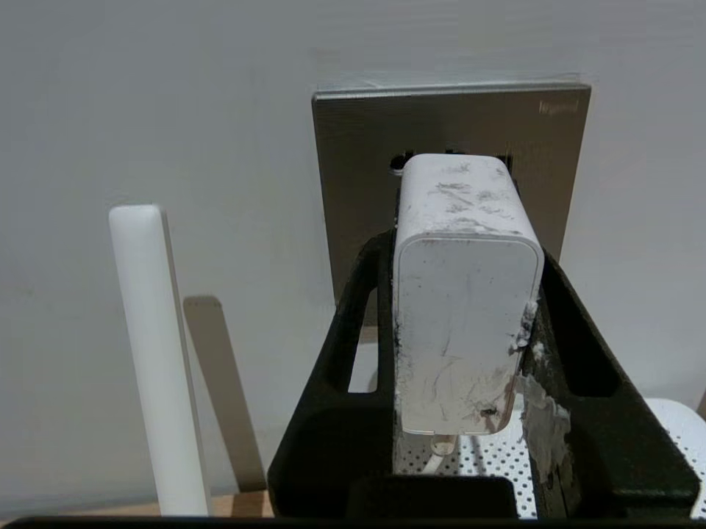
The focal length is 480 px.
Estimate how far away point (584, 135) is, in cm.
17.0
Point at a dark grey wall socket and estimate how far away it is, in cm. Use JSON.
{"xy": [351, 154], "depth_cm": 15.6}
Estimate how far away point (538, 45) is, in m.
0.153
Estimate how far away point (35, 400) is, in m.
0.202
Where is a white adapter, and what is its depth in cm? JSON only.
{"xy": [463, 308], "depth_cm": 10.2}
